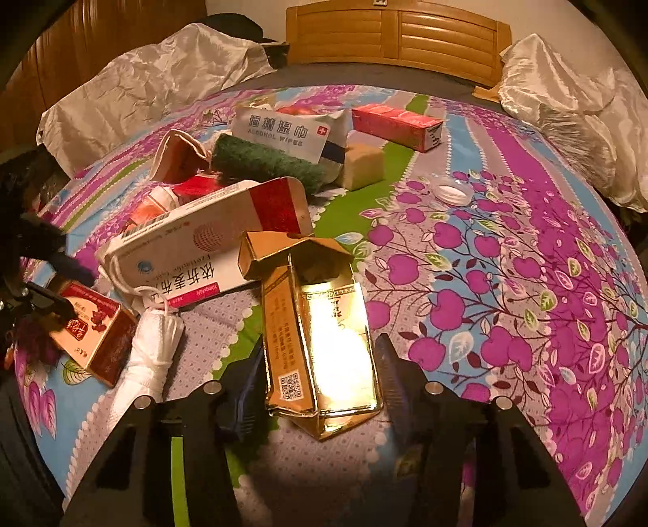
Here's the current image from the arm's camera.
Q: How do the gold box located at [324, 345] and the bed located at [506, 251] compare, which is closer to the camera?
A: The gold box
Q: Out of the point at [510, 434] and the point at [386, 123], which one is the farther away?
A: The point at [386, 123]
Q: The point at [518, 399] vs the point at [183, 300], which is nearer the lens?
A: The point at [518, 399]
Q: Quick check: how far is the gold box located at [324, 345] from the bed located at [506, 251]?
A: 14.7 cm
Q: The point at [510, 228] and the point at [431, 295]: which is further from the camera?
A: The point at [510, 228]
